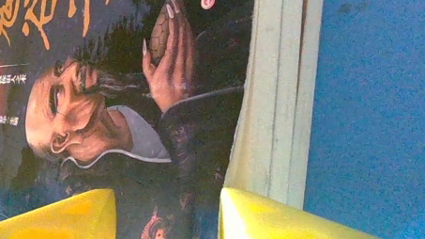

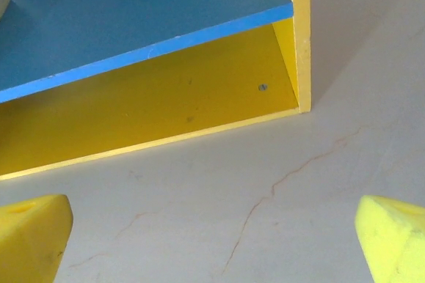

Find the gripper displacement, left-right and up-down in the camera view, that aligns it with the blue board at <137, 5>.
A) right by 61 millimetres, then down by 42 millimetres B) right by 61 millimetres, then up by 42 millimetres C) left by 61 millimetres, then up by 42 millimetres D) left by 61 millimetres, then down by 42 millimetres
C)
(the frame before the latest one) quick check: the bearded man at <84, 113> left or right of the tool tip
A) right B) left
B)
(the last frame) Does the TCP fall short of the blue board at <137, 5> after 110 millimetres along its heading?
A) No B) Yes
B)
